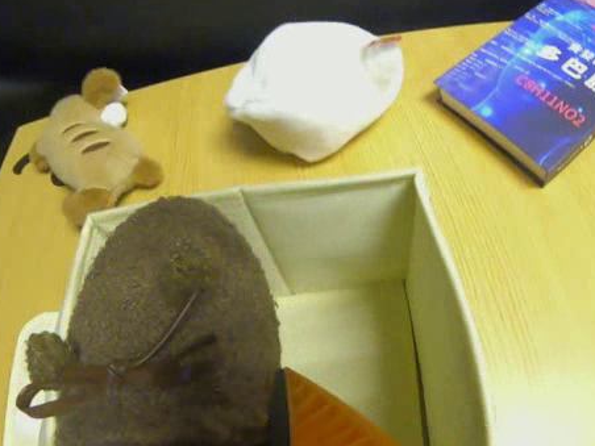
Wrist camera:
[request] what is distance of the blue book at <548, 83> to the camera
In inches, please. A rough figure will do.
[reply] 15 inches
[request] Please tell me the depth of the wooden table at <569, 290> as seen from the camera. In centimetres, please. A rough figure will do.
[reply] 32 centimetres
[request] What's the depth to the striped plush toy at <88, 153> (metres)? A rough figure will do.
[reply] 0.43 metres
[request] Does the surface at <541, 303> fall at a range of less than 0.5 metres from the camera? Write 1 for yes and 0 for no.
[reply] 1
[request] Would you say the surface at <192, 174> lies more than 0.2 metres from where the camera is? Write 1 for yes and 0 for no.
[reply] 1
